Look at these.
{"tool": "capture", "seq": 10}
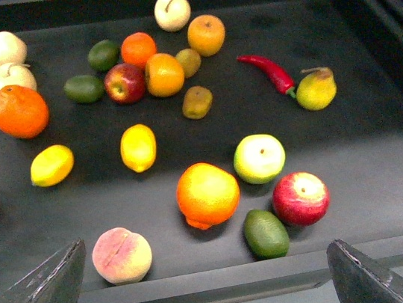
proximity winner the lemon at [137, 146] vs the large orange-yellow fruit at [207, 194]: the large orange-yellow fruit
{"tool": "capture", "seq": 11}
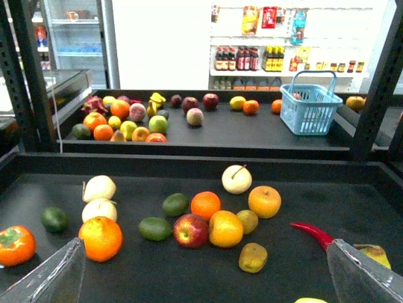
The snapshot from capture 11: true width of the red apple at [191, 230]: 82 mm
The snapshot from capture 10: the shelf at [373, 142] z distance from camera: 560 mm
